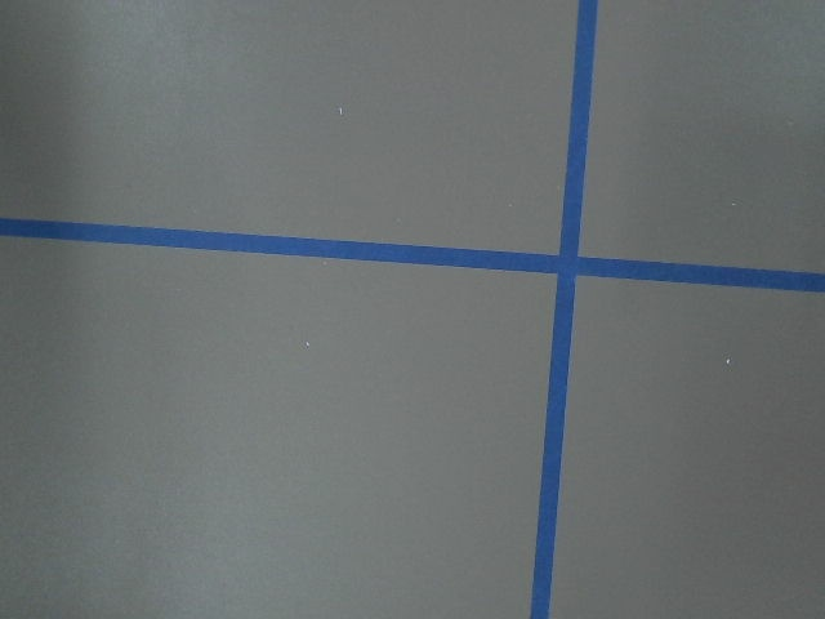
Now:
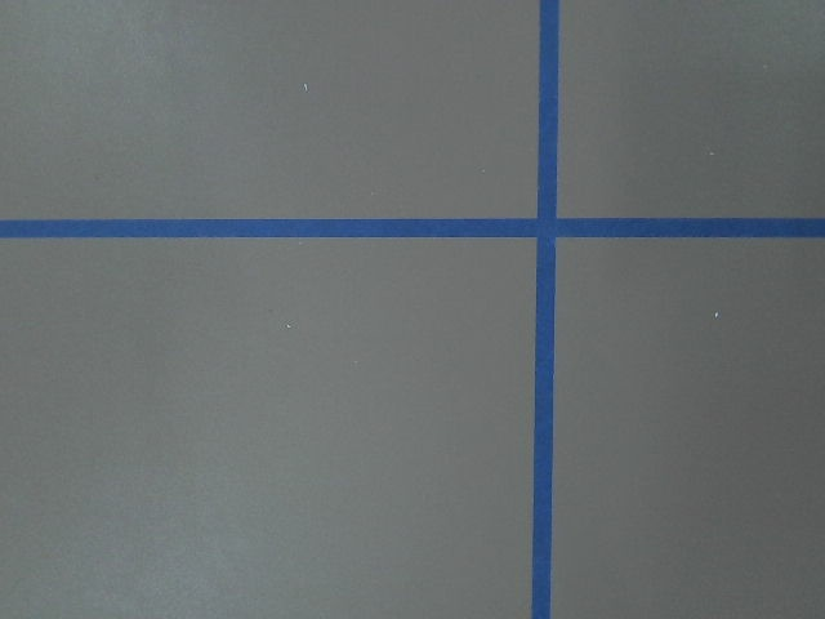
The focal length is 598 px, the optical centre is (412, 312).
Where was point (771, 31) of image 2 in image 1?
[798, 90]
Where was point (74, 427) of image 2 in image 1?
[87, 429]
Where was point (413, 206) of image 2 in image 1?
[438, 235]
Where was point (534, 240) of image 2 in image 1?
[555, 276]
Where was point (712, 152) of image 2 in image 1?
[733, 203]
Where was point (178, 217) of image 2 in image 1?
[206, 229]
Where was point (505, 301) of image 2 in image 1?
[523, 333]
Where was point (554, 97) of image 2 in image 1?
[584, 138]
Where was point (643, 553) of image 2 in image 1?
[641, 589]
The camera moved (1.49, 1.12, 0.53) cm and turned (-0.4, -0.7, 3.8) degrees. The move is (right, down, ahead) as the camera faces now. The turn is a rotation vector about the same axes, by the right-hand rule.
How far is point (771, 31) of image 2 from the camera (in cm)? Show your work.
Match in image 1: (798, 90)
Lens distortion: small
Corrected for the turn = (798, 90) rotated by (0.4, 0.7, -3.8) degrees = (794, 58)
Parallax in y = 58 - 31 = 27 px
Pixels from centre = 58 - 312 = -254 px
Depth = (focal length * move down - pixels from centre * move ahead) / parallax = (598 * 1.12 - (-254) * 0.53) / 27 = (669.76 - (-134.62)) / 27 = 804.38 / 27 = 29.8 cm
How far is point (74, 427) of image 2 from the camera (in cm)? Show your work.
Match in image 1: (87, 429)
Lens distortion: small
Corrected for the turn = (87, 429) rotated by (0.4, 0.7, -3.8) degrees = (105, 445)
Parallax in x = 105 - 74 = 31 px
Pixels from centre = 105 - 412 = -307 px
Depth = (focal length * move right - pixels from centre * move ahead) / parallax = (598 * 1.49 - (-307) * 0.53) / 31 = (891.02 - (-162.71)) / 31 = 1053.73 / 31 = 34.0 cm
